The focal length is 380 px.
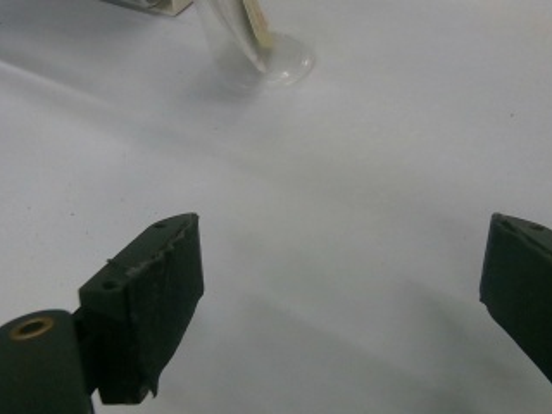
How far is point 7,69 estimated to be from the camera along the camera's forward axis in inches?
7.89

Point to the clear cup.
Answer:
[275, 52]

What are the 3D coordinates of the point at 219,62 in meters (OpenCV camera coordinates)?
(-0.026, -0.069, 0.182)

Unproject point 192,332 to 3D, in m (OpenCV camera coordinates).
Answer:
(-0.026, 0.039, 0.118)

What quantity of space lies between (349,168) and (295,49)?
0.263ft

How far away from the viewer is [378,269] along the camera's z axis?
0.402 ft

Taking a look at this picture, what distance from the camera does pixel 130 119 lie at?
172 millimetres

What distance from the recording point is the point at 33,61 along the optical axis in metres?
0.20

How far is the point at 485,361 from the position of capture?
0.10m

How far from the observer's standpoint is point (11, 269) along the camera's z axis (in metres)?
0.14

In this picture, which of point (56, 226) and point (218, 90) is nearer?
point (56, 226)

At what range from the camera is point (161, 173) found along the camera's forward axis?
153 millimetres

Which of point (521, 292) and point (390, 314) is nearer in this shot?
point (521, 292)

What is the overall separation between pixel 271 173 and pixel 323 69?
66 mm

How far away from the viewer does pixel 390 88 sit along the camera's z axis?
16.9cm

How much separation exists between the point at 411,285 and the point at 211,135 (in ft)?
0.33

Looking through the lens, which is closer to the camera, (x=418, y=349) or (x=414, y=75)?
(x=418, y=349)

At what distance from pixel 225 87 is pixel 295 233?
0.283 feet
